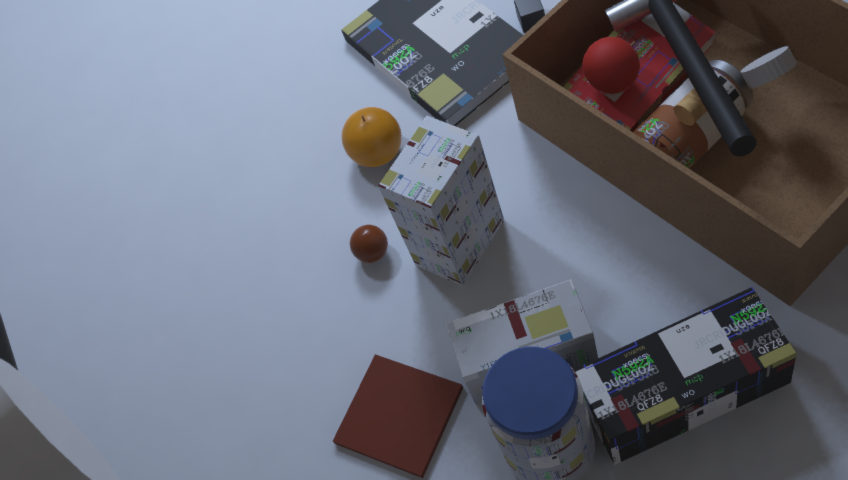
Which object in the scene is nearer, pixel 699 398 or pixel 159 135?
pixel 699 398

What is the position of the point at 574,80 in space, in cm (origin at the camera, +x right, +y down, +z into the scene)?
(16.8, -17.8, 118.3)

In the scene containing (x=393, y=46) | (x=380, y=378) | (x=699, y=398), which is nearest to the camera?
(x=699, y=398)

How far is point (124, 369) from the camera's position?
1.196 metres

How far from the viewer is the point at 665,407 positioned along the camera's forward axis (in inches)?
37.94

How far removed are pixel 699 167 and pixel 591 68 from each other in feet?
0.536

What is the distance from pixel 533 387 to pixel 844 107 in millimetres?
517

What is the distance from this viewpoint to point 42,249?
1.310 meters

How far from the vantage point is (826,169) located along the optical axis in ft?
3.692

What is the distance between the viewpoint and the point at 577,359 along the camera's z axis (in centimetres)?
105.3

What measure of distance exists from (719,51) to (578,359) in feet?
1.399

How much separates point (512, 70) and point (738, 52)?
0.277 metres

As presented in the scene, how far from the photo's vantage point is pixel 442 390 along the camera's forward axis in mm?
1088

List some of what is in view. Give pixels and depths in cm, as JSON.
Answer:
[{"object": "jar", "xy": [538, 415], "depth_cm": 90.0}, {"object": "block", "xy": [528, 13], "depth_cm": 128.8}]

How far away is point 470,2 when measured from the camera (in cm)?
132.9

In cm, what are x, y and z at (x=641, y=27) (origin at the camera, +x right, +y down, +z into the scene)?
(24.4, -23.9, 119.0)

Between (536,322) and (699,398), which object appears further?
(536,322)

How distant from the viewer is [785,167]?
3.731 ft
